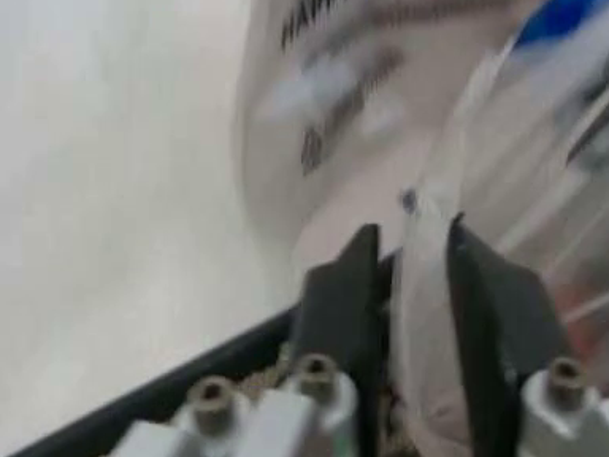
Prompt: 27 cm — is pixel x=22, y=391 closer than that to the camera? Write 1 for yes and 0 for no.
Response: 0

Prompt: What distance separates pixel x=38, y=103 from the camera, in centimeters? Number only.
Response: 33.5

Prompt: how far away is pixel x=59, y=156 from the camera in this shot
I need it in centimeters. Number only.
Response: 35.6

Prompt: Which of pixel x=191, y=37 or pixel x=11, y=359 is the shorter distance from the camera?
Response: pixel x=191, y=37

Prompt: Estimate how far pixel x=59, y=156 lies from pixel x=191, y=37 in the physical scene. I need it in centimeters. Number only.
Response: 10.3

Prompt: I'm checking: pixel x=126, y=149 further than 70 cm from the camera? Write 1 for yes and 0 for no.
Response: 0

